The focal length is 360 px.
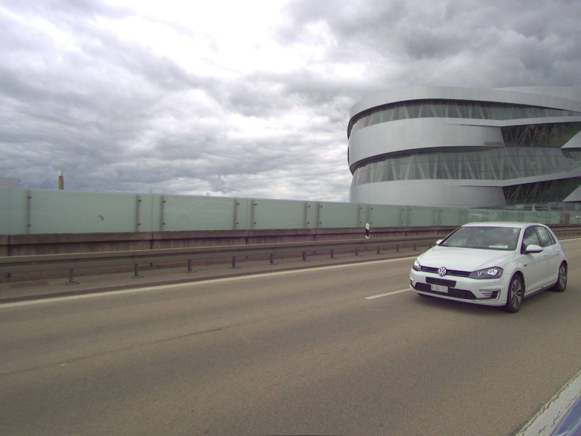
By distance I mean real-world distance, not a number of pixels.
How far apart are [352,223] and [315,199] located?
240 centimetres

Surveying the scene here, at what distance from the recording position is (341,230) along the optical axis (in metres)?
14.4

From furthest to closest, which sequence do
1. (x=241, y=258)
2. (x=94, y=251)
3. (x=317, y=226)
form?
(x=317, y=226)
(x=241, y=258)
(x=94, y=251)

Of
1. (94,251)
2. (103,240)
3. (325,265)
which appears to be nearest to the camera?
(94,251)

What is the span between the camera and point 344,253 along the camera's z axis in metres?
13.7

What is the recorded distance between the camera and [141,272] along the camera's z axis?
9.20 m

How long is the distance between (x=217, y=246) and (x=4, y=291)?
4.42 metres

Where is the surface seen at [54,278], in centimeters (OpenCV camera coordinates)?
(-529, 130, 833)

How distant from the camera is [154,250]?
8.74 meters

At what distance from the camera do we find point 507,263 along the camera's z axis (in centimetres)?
564

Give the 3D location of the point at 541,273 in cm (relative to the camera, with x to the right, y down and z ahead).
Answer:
(443, 94, 620)

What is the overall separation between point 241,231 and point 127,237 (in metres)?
3.38

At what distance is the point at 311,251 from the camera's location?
44.5 ft

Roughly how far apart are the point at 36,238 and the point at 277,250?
5.97 m

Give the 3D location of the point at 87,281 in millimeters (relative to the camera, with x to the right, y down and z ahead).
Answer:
(-4390, 1316, 8020)

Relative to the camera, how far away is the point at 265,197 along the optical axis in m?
12.3

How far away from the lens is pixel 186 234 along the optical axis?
1048 centimetres

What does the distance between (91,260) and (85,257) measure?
138mm

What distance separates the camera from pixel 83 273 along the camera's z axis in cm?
896

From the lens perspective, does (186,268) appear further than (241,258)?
No

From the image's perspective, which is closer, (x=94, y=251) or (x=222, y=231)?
(x=94, y=251)

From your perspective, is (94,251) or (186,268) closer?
(94,251)

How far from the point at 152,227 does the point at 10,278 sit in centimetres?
318
